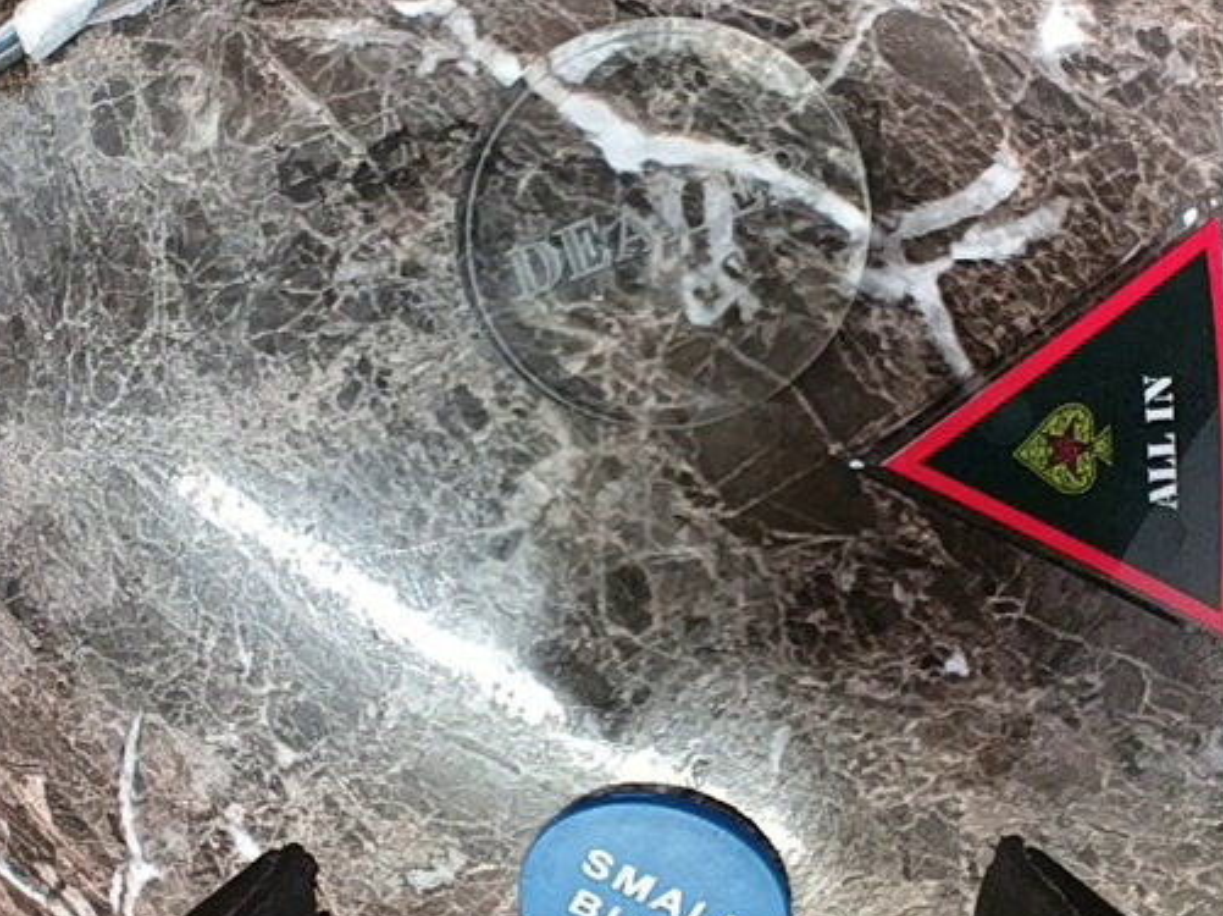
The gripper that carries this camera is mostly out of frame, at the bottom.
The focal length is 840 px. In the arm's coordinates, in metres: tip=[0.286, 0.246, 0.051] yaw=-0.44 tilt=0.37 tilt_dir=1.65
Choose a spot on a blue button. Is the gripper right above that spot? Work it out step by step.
Blue button: pixel (652, 890)
Where the gripper would land: (698, 769)
Error right in the image ≈ -0.008 m
Error up in the image ≈ -0.024 m
Image right, in the arm's axes = (cos(yaw), sin(yaw)) = (cos(-0.44), sin(-0.44)) = (0.905, -0.426)
Image up, in the arm's axes = (-sin(yaw), cos(yaw)) = (0.426, 0.905)
Move = error right × image right + error up × image up = -0.008 × (0.905, -0.426) + (-0.024) × (0.426, 0.905) = (-0.017, -0.018) m
New position = tip + move = (0.286, 0.246) + (-0.017, -0.018) = (0.269, 0.228) m
Length of the move = √((-0.017)² + (-0.018)²) = 0.025 m
Lined up (within 0.02 m)? 0.025 ≥ 0.02, so no
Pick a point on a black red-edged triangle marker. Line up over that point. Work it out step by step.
Black red-edged triangle marker: pixel (1097, 455)
Where the gripper would land: (698, 769)
Error right in the image ≈ 0.057 m
Error up in the image ≈ 0.053 m
Image right, in the arm's axes = (cos(yaw), sin(yaw)) = (cos(-0.44), sin(-0.44)) = (0.905, -0.426)
Image up, in the arm's axes = (-sin(yaw), cos(yaw)) = (0.426, 0.905)
Move = error right × image right + error up × image up = 0.057 × (0.905, -0.426) + 0.053 × (0.426, 0.905) = (0.074, 0.024) m
New position = tip + move = (0.286, 0.246) + (0.074, 0.024) = (0.360, 0.270) m
Length of the move = √(0.074² + 0.024²) = 0.078 m
Already lined up (within 0.02 m)? 0.078 ≥ 0.02, so no
